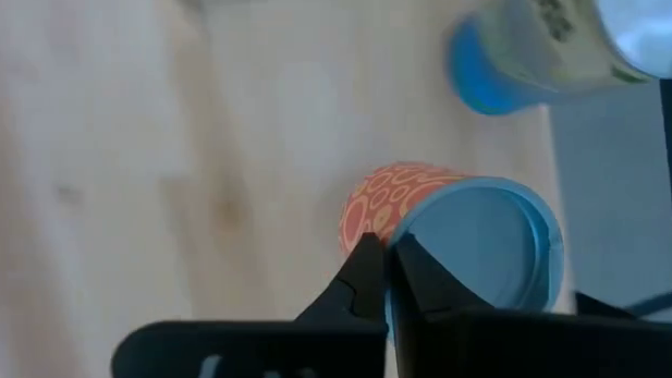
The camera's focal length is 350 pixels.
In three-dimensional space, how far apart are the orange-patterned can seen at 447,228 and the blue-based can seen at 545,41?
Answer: 9 centimetres.
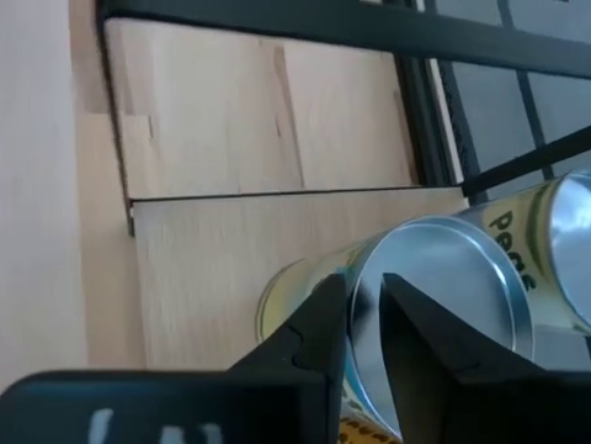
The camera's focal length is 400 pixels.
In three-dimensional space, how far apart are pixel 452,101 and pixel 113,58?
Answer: 24 centimetres.
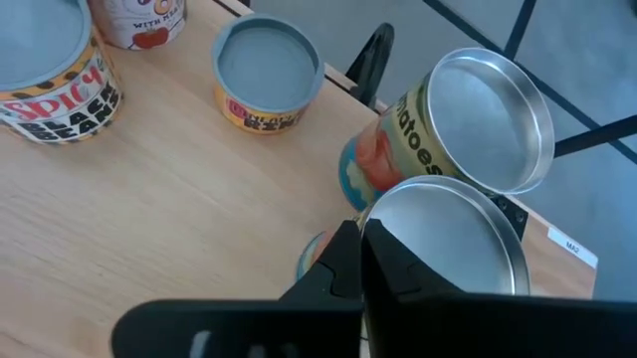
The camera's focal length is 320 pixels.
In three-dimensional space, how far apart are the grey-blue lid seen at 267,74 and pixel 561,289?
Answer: 29 centimetres.
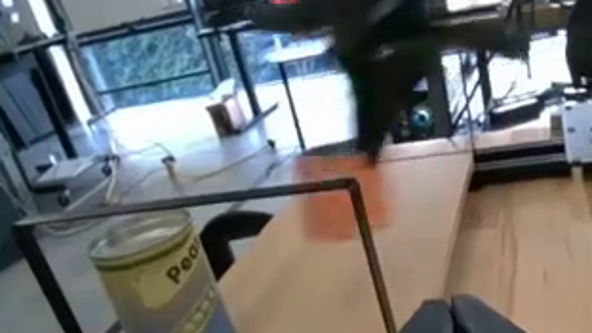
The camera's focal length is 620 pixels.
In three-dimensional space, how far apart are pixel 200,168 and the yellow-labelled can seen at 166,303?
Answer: 359 centimetres.
